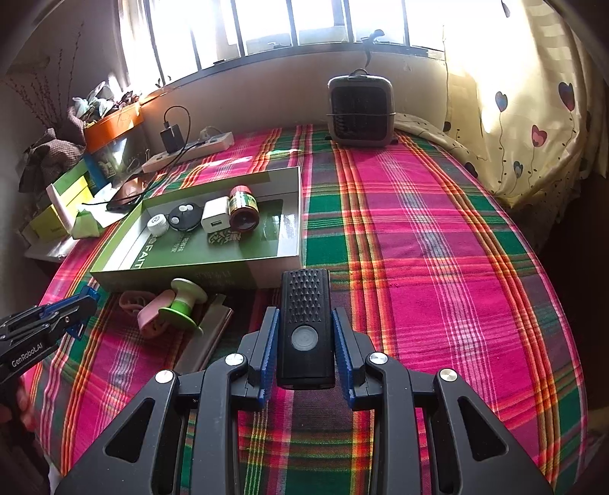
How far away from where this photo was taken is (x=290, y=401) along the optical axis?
123 millimetres

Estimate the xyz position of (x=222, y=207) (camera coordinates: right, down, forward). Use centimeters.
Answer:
(-8.9, -5.3, 24.5)

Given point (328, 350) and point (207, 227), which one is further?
point (207, 227)

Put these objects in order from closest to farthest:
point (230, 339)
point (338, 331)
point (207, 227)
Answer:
point (338, 331) → point (230, 339) → point (207, 227)

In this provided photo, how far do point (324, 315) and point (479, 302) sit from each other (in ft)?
0.45

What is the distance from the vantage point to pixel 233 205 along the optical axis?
8.89 inches

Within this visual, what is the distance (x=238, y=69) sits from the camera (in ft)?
1.47

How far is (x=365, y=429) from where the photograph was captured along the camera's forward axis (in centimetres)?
10.5

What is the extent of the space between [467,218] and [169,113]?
2.553 ft

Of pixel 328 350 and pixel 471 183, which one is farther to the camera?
pixel 471 183

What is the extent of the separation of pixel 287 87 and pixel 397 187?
42.2cm

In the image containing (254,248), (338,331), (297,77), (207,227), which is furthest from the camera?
(297,77)

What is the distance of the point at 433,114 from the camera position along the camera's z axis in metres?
0.44

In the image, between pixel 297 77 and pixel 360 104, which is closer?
pixel 360 104

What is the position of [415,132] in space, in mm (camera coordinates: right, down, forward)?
(240, -261, 408)

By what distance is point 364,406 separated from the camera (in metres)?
0.06

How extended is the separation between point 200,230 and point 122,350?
0.16 meters

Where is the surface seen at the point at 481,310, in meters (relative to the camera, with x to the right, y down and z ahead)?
(0.140, 0.044, 0.141)

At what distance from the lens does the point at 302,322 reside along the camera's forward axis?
0.10m

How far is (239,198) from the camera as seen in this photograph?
0.23m

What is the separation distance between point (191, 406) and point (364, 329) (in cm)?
12.1

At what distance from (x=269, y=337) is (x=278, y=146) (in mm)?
420

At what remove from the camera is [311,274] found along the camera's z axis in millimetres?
124
